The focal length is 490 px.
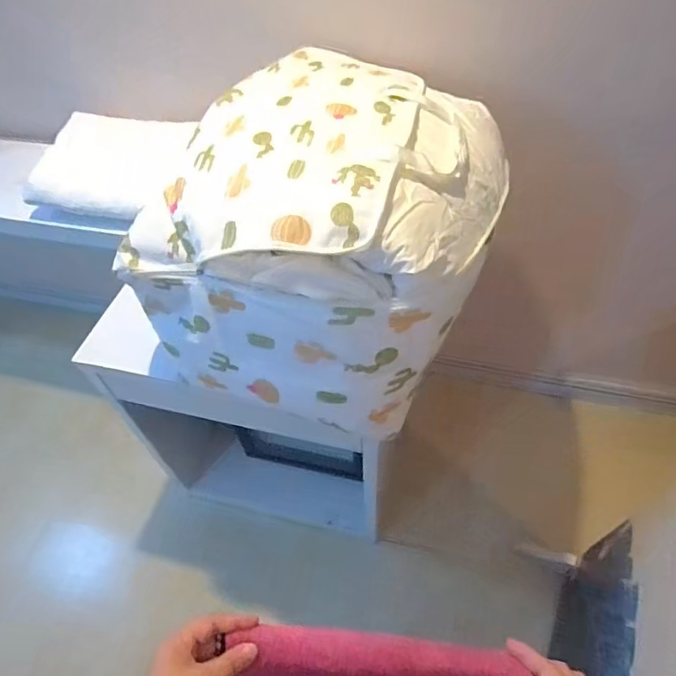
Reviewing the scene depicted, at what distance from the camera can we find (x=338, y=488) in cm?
153.1

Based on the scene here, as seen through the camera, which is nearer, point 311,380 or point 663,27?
point 311,380

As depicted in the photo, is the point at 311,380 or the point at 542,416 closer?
the point at 311,380

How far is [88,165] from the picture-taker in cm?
110.9

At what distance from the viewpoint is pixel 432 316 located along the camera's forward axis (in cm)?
66.2

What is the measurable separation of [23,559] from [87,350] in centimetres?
101.8

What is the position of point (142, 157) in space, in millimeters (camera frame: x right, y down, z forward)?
(-462, -425, 1162)

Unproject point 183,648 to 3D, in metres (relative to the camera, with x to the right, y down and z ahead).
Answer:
(-0.135, 0.272, 0.425)

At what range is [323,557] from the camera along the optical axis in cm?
155.8

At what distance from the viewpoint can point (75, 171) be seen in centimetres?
109.6

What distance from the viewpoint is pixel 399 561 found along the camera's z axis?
1.578 metres

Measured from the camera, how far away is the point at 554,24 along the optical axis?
4.559 feet

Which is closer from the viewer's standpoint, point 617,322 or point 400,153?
point 400,153

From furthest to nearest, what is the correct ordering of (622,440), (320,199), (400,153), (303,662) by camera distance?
(622,440), (400,153), (320,199), (303,662)

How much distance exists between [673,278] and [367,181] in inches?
44.61

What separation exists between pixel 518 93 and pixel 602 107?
250 mm

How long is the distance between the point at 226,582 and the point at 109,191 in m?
1.149

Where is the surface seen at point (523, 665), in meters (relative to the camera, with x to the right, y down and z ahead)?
(0.168, 0.298, 0.441)

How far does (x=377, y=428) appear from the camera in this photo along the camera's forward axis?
75.8cm

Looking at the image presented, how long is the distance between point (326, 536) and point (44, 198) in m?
1.220

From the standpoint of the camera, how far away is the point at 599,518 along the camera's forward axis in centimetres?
139.9

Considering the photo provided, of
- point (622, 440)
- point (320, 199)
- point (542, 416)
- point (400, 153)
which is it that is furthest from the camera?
point (542, 416)

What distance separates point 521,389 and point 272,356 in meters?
1.220
